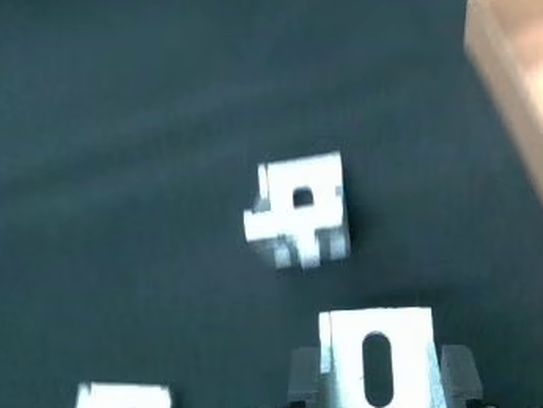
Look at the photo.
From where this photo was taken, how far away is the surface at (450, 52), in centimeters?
Around 27.3 centimeters
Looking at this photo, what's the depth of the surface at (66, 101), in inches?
Around 12.0 inches
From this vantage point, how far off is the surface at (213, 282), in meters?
Around 0.258 meters
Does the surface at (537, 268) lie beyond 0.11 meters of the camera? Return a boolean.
True
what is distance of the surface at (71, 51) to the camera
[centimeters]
Around 31.5 centimeters
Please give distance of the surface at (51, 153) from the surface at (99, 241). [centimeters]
Around 5.3 centimeters
